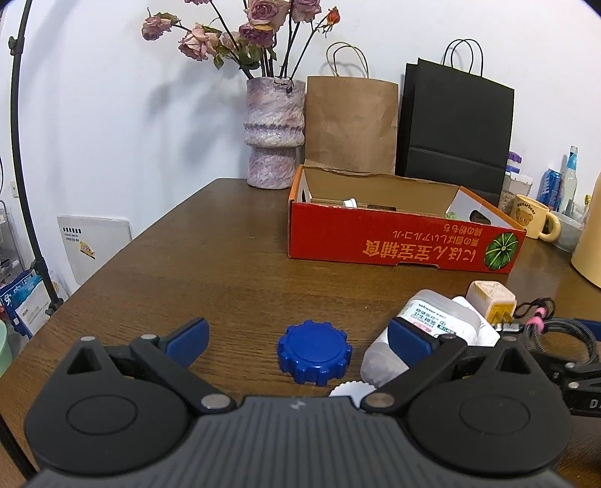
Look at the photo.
Give the depth of the spot at x=244, y=300 relative to the camera.
I'd estimate 25.7 cm.
Please estimate how far the spot at x=127, y=271 lies from the spot at x=114, y=136.
Estimated: 64.5 cm.
Find the distance between the spot at x=300, y=174 and the camera.
Roughly 43.3 cm.
Which one is less deep in the scene, the spot at x=361, y=153 or the spot at x=127, y=271?
I'd say the spot at x=127, y=271.
The spot at x=114, y=136 is how far from the camera?
The spot at x=114, y=136 sits about 66.8 cm away.
